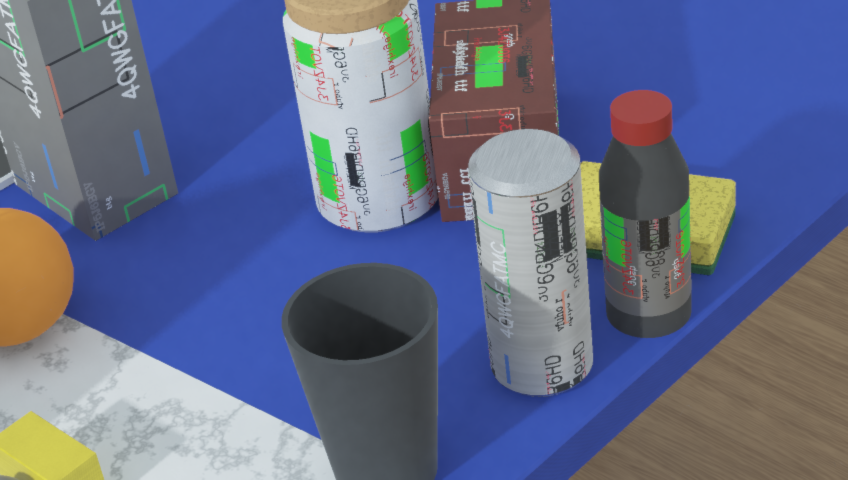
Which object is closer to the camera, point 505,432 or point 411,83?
point 505,432

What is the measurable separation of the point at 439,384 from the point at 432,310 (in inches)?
4.73

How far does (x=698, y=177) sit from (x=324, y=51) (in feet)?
0.732

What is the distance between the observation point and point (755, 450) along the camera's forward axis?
1791 millimetres

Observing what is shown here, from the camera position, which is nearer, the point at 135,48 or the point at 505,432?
the point at 505,432

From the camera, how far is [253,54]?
116.9cm

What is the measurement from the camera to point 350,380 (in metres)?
0.754

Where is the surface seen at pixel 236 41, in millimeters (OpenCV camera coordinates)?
(-131, -138, 1186)

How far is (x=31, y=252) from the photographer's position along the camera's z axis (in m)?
0.910

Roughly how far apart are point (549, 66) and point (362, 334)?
239mm

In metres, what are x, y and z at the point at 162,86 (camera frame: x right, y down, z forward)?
(-0.177, -0.104, 1.149)

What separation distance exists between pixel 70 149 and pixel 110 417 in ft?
0.567

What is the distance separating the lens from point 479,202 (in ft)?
2.632

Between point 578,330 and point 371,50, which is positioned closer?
point 578,330

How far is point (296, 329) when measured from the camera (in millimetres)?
789

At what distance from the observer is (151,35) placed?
120.6 centimetres

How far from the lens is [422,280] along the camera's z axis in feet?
2.586

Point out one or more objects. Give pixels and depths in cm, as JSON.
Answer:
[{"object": "can", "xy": [532, 260], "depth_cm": 80.8}, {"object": "box", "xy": [486, 85], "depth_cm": 97.2}]
